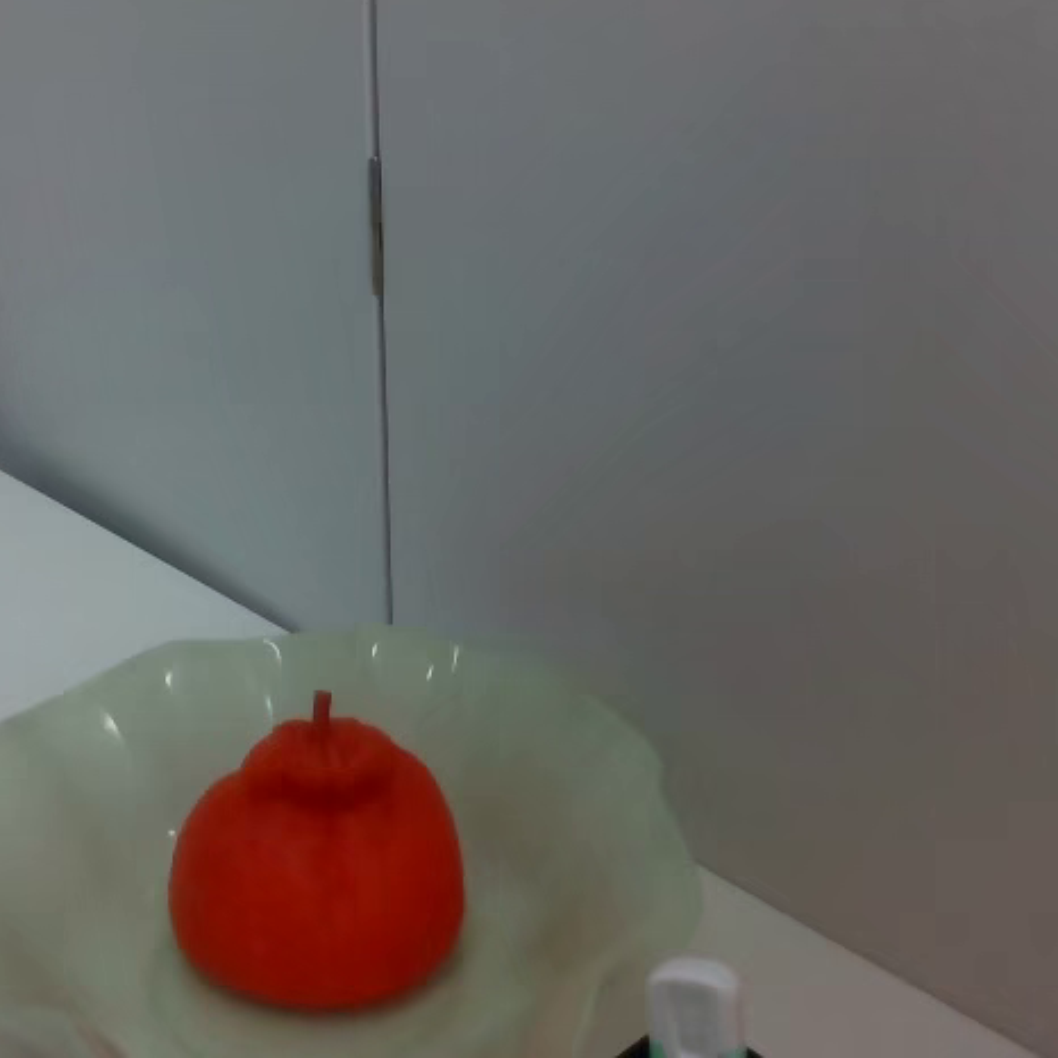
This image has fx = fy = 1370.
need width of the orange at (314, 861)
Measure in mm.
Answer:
Roughly 85 millimeters.
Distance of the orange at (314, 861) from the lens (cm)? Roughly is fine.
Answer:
Estimated at 38 centimeters.
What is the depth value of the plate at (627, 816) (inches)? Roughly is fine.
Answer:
Approximately 16 inches.
